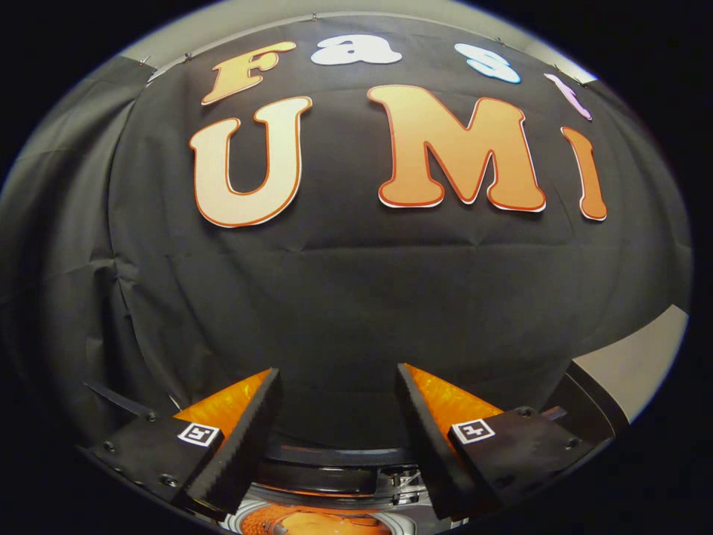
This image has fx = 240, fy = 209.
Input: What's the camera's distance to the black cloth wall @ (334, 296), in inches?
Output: about 19.3 inches
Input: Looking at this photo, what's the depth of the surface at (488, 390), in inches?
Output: about 19.8 inches
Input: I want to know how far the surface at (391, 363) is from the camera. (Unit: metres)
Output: about 0.510 metres
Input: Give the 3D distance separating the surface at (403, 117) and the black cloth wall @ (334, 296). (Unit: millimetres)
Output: about 451 millimetres
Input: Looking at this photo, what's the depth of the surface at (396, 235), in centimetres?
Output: about 45.3 centimetres
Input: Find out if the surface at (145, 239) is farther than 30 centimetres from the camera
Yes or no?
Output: yes
